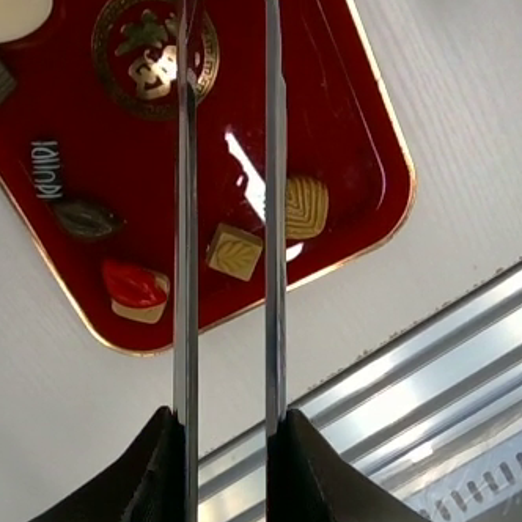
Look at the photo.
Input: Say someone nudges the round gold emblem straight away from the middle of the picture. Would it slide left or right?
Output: Left
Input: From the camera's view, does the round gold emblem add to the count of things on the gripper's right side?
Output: No
